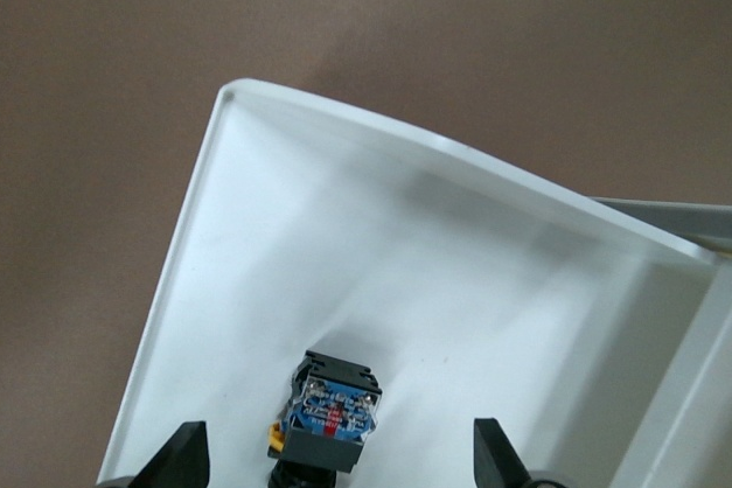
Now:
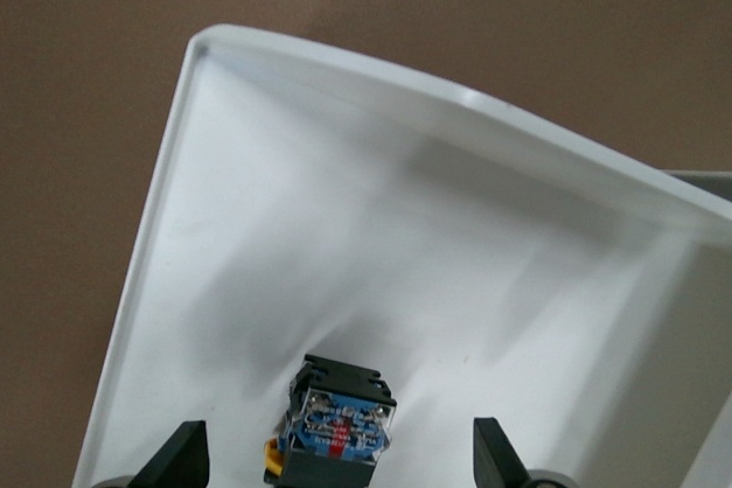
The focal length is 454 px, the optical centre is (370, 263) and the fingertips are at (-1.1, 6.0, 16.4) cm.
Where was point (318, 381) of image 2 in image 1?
[315, 370]
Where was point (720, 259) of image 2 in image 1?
[666, 273]
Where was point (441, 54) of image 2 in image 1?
[434, 93]
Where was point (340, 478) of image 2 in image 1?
[333, 455]
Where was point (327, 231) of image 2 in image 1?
[330, 247]
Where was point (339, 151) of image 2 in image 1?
[342, 179]
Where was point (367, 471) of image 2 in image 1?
[356, 450]
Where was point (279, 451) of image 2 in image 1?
[281, 431]
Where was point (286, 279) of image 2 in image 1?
[293, 286]
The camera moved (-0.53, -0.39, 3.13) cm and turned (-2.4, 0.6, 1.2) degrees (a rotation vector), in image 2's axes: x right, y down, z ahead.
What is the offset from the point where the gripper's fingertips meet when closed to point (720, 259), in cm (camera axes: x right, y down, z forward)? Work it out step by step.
In image 1: (666, 273)
Lens distortion: small
Corrected for the turn = (666, 273) rotated by (2.4, -0.6, -1.2) degrees = (659, 248)
Parallax in x = 659 − 720 = -61 px
Pixels from centre = 659 − 370 = 289 px
Depth = (focal length × move right − pixels from centre × move ahead) ÷ parallax = (454 × (-0.53) − 289 × 3.13) ÷ (-61) = (-240.62 − 904.57) ÷ (-61) = -1145.19 ÷ (-61) = 18.8 cm
Right of the camera ≈ 14.7 cm
Down from the camera ≈ -0.2 cm
From the fingertips = (right, down, depth) − fingertips = (14.7, -0.2, 18.8) − (-1.1, 6.0, 16.4) = (15.8, -6.2, 2.4) cm
Between the fingers? no
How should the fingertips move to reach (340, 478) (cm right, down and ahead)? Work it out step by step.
In image 1: (333, 455)
Lens distortion: small
Corrected for the turn = (333, 455) rotated by (2.4, -0.6, -1.2) degrees = (333, 434)
Parallax in y = 434 − 478 = -44 px
Pixels from centre = 434 − 263 = 171 px
Depth = (focal length × move down − pixels from centre × move ahead) ÷ parallax = (454 × (-0.39) − 171 × 3.13) ÷ (-44) = (-177.06 − 535.23) ÷ (-44) = -712.29 ÷ (-44) = 16.2 cm
Right of the camera = (x − centre x) × depth ÷ focal length = (340 − 370) × 16.2 ÷ 454 = -1.1 cm
Down from the camera = (y − centre y) × depth ÷ focal length = (478 − 263) × 16.2 ÷ 454 = 7.7 cm
From the fingertips = (right, down, depth) − fingertips = (-1.1, 7.7, 16.2) − (-1.1, 6.0, 16.4) = (0.0, 1.7, -0.2) cm
Between the fingers? maybe
